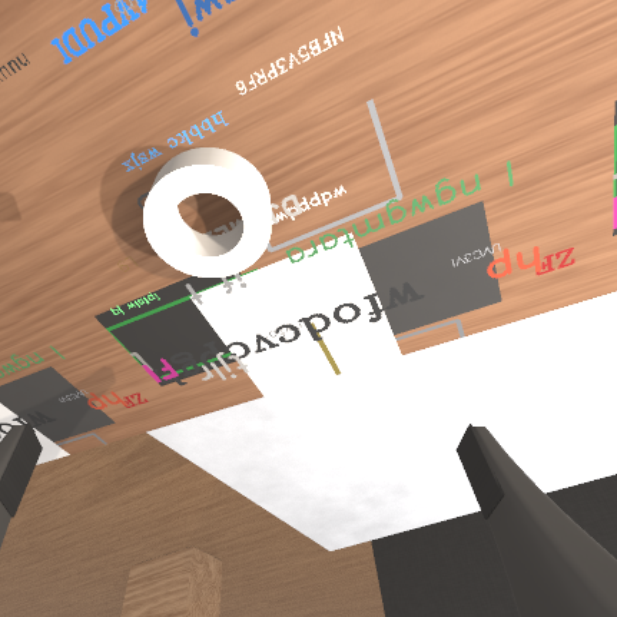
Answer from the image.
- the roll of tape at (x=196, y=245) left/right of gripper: left
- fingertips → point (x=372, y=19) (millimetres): 151
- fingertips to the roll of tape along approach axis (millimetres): 114
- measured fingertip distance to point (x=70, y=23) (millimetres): 159
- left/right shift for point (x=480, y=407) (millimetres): 159 to the right
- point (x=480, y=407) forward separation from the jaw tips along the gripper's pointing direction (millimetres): 125
